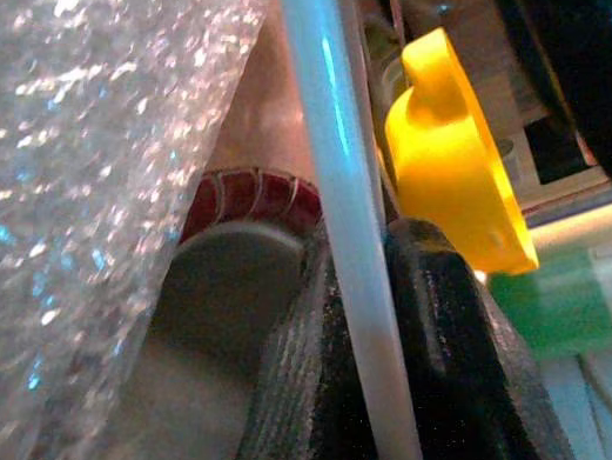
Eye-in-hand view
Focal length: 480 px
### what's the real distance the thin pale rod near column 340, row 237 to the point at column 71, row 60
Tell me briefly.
Around 2.9 inches, point to point.

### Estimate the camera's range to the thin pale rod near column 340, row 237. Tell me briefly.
It's 2.2 inches away.

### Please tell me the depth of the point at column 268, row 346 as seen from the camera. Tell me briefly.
2.6 inches, roughly.

